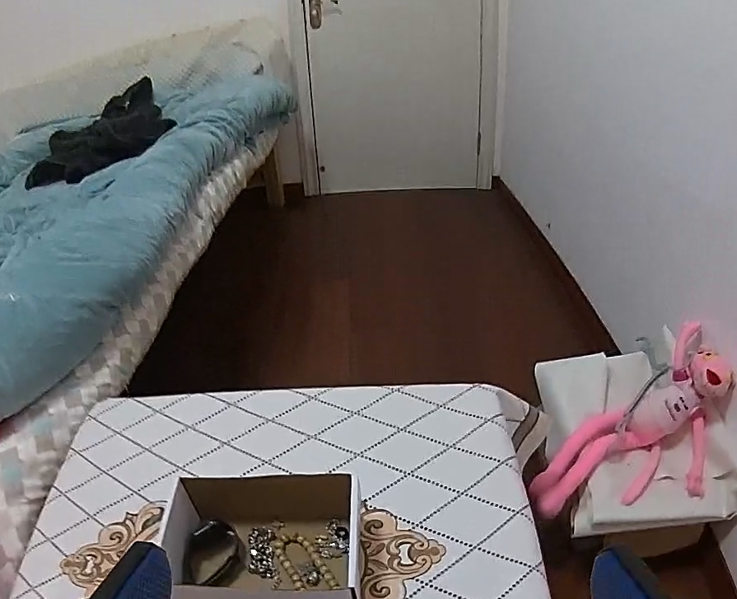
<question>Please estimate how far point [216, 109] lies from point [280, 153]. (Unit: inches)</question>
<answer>Just about 31.9 inches.</answer>
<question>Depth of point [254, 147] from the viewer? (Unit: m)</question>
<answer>That's 1.748 meters.</answer>
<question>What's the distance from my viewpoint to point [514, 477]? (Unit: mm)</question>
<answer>Somewhere near 514 millimeters.</answer>
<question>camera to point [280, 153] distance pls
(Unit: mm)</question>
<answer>The depth is 2408 millimeters.</answer>
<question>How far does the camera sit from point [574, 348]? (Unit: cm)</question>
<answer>It's about 141.4 centimeters away.</answer>
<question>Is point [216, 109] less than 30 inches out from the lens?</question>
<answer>Nope.</answer>
